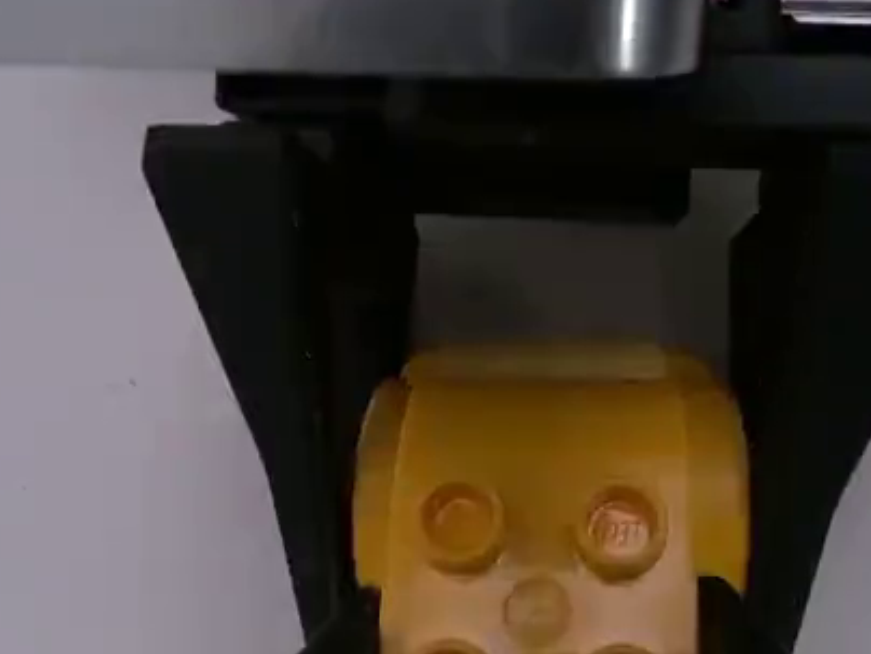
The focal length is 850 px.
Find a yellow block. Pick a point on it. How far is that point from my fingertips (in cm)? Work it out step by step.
Where the fingertips would meet: pixel (540, 631), depth ≈ 9.5 cm
Yellow block: pixel (548, 495), depth ≈ 8.9 cm
Forward = object depth − fingertip depth = 8.9 − 9.5 = -0.6 cm
Right of the fingertips ≈ 0.1 cm
Down from the fingertips ≈ -1.6 cm
Straight-line distance = √(forward² + right² + down²) = √((-0.6)² + 0.1² + (-1.6)²) = 1.7 cm
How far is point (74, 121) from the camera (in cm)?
18.9
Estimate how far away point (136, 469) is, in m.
0.151
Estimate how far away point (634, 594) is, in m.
0.086
